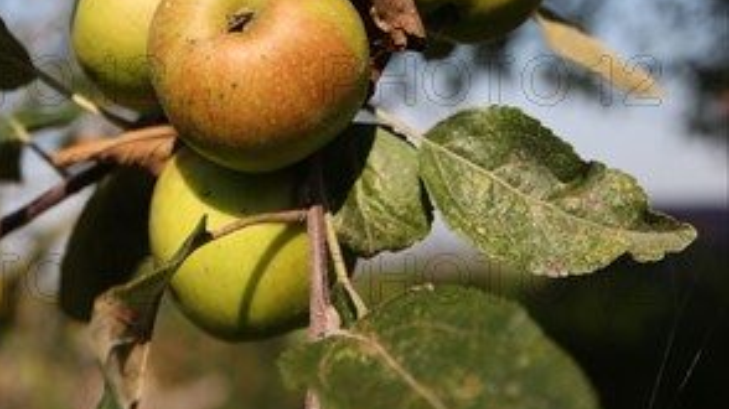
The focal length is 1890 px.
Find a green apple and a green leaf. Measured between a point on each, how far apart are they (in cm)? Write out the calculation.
Green apple: pixel (256, 60), depth ≈ 55.3 cm
Green leaf: pixel (539, 197), depth ≈ 56.4 cm
Gap in the image plane ≈ 9.4 cm
Depth gap = 56.4 - 55.3 = 1.1 cm
Total distance = sqrt(gap in the image plane^2 + depth gap^2) = sqrt(9.4^2 + 1.1^2) = 9.5 cm
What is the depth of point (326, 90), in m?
0.558
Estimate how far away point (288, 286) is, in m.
0.593
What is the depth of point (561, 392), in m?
0.445
